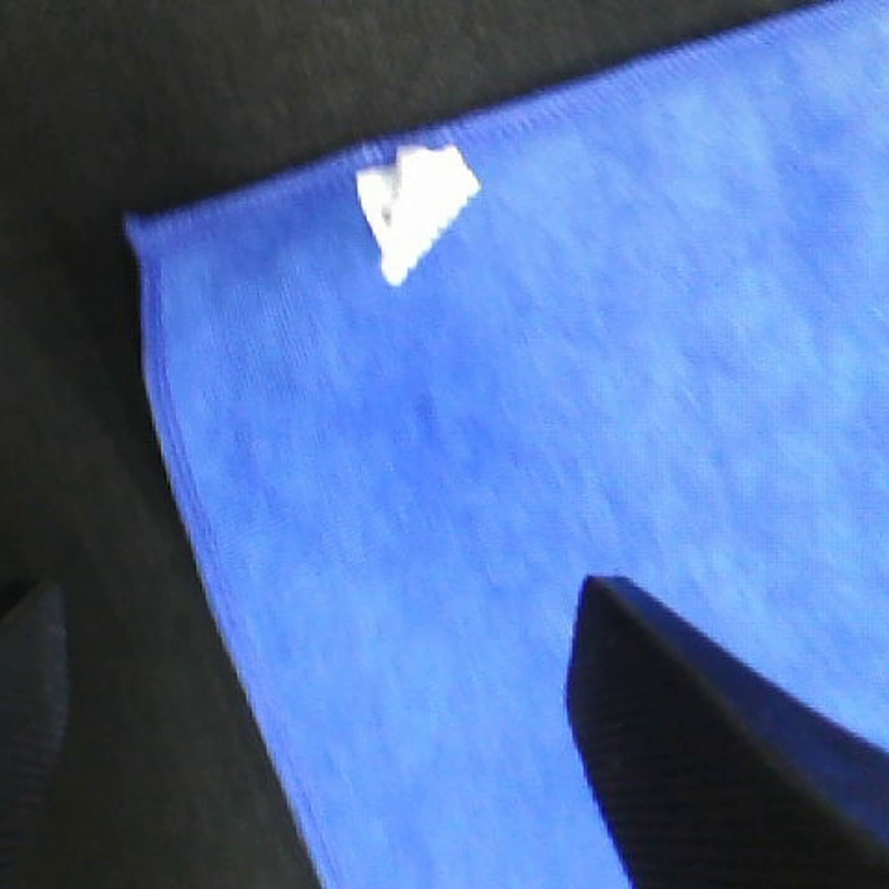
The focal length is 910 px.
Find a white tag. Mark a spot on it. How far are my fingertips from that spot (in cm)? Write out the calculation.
Where the fingertips would meet: pixel (318, 644), depth ≈ 12.1 cm
White tag: pixel (410, 199), depth ≈ 20.0 cm
Ahead = object depth − fingertip depth = 20.0 − 12.1 = 7.9 cm
Right of the fingertips ≈ 2.0 cm
Down from the fingertips ≈ -7.6 cm
Total distance = √(ahead² + right² + down²) = √(7.9² + 2.0² + (-7.6)²) = 11.1 cm
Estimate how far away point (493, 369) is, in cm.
20.7
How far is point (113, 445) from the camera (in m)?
0.19
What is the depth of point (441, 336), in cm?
20.4
